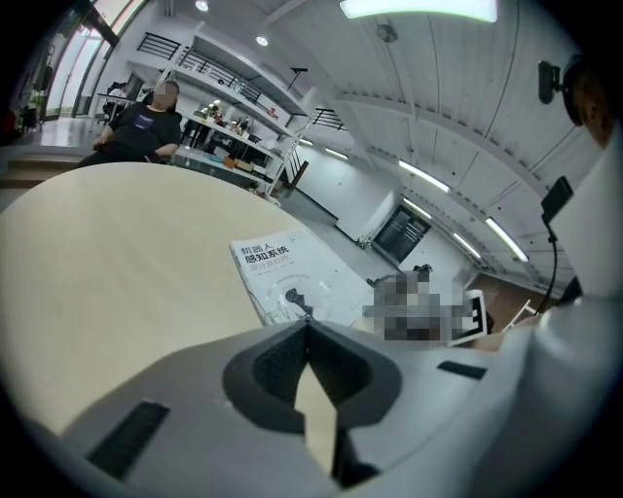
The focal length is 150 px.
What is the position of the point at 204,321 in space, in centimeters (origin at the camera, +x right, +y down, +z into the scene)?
(-12.5, 9.0, 14.8)

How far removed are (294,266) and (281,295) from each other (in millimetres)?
117

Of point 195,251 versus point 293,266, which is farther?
point 293,266

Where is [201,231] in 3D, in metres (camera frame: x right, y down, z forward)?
(-0.226, -0.038, 0.276)

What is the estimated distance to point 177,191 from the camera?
0.335 m

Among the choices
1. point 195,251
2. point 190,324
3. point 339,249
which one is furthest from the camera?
point 339,249

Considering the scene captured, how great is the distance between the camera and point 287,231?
52.8 centimetres

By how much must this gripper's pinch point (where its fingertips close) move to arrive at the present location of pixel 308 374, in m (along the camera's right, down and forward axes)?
(-0.007, 0.110, 0.045)

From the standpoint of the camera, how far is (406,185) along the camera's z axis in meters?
4.252

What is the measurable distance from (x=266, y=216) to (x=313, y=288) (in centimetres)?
35.3

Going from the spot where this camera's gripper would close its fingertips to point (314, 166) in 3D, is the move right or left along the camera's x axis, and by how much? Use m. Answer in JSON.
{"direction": "right", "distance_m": 0.309}

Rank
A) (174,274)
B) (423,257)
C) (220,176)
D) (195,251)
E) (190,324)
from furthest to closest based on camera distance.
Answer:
1. (423,257)
2. (220,176)
3. (195,251)
4. (174,274)
5. (190,324)

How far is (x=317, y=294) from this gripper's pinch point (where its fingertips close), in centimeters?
21.3

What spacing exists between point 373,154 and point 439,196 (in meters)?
2.254

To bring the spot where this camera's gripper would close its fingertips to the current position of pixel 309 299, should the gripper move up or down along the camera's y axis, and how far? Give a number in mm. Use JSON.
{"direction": "down", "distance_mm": 49}

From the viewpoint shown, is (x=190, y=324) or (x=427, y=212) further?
(x=427, y=212)

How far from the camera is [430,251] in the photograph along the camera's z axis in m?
4.998

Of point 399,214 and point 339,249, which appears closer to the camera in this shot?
point 339,249

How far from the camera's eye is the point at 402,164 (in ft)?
8.301

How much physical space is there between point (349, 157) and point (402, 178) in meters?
2.034

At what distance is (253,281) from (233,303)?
0.060 metres

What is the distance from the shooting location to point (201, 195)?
1.294ft

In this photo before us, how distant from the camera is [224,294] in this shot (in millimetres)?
195

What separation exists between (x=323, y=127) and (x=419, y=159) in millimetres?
3716

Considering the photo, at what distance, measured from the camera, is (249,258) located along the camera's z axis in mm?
291

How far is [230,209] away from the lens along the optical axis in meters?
0.428

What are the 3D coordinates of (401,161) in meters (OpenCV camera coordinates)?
(1.963, -1.809, 2.487)
